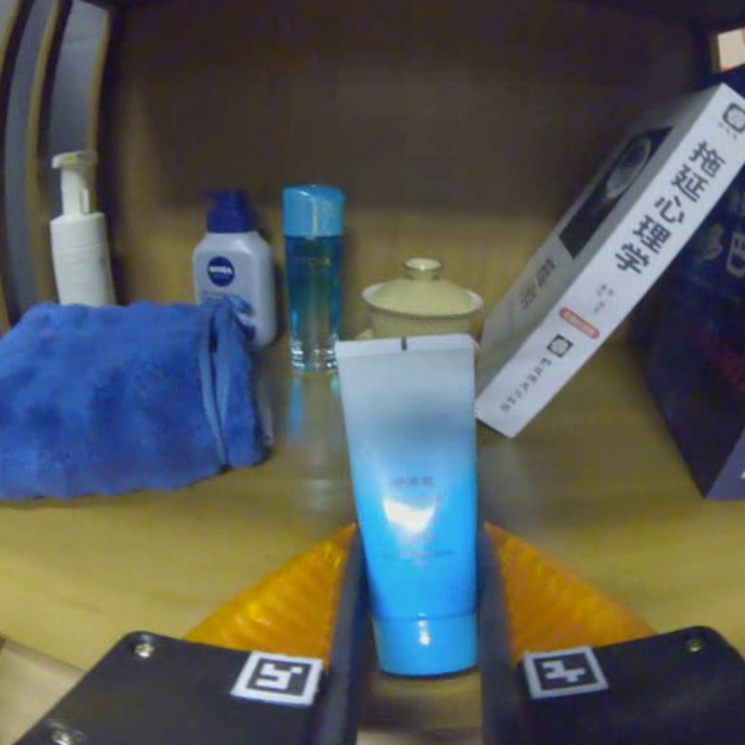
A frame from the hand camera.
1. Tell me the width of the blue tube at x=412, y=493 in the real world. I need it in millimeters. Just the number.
32
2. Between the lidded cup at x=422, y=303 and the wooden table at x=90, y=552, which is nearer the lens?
wooden table
